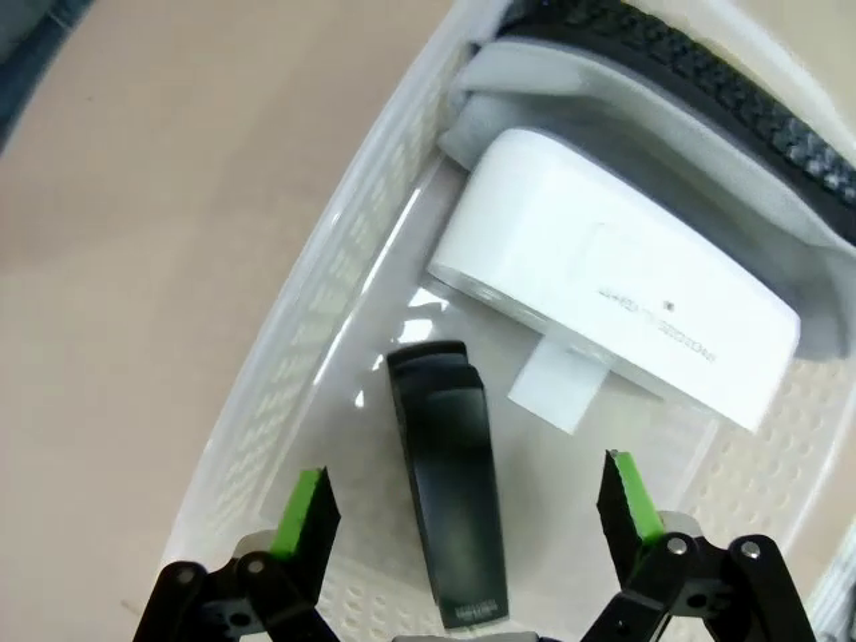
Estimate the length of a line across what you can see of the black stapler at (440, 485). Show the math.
Real span ≈ 3.1 cm
Opposite edges: (411, 491), (495, 475)
Span in pixels = √((495 - 411)² + (491 - 475)²) = 86 px
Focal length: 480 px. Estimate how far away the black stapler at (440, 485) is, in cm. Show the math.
Depth = focal length · real span / span in pixels = 480 · 3.1 / 86 = 17.3 cm
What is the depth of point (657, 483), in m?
0.21
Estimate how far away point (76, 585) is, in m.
0.19
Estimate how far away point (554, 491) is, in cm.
21.1
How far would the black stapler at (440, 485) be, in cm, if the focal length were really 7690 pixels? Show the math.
Depth = focal length · real span / span in pixels = 7690 · 3.1 / 86 = 277.2 cm
